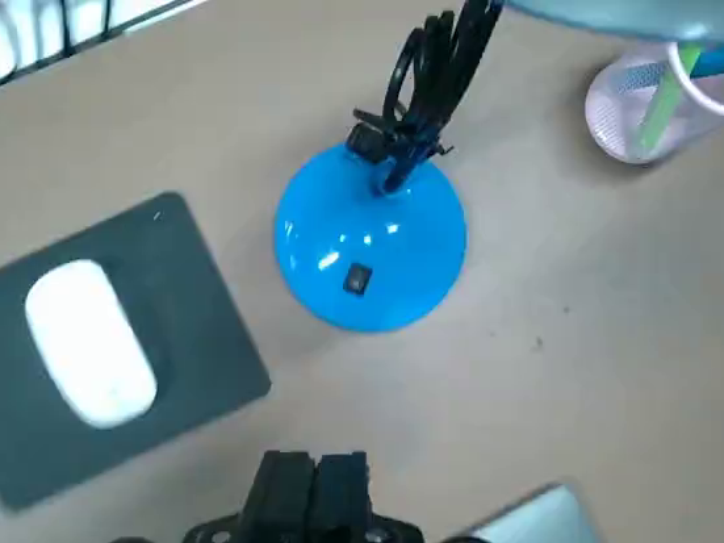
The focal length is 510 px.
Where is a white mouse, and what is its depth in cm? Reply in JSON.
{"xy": [92, 359], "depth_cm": 33.7}
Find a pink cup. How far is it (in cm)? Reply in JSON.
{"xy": [652, 100], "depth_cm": 32.8}
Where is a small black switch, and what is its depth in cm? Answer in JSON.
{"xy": [356, 280], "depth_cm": 35.8}
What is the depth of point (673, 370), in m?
0.387
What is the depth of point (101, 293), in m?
0.340
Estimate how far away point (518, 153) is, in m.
0.382
